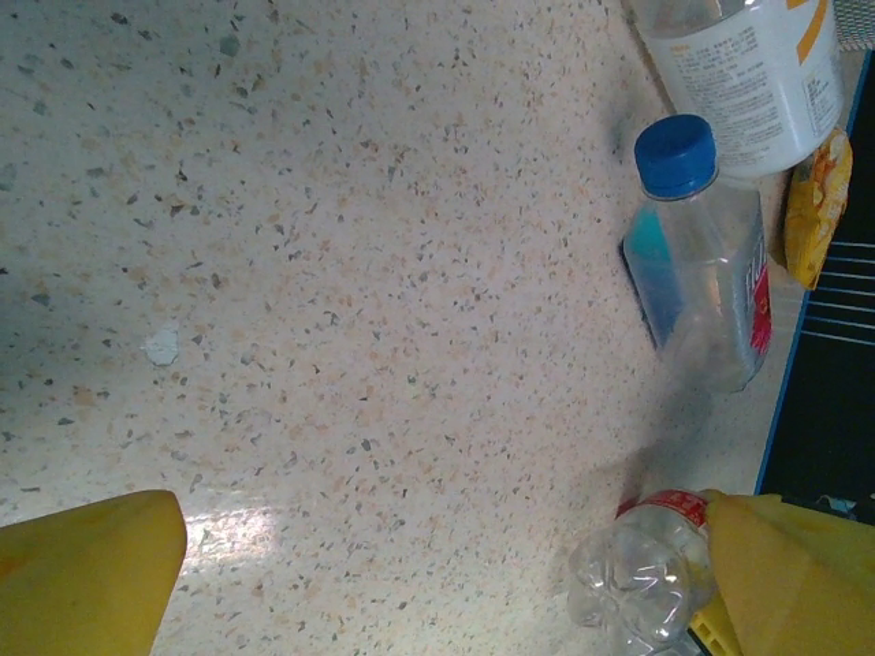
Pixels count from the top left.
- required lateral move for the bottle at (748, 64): Right.
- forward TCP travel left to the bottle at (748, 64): 0.163 m.
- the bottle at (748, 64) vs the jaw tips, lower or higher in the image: Higher.
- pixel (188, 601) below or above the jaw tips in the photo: Below.
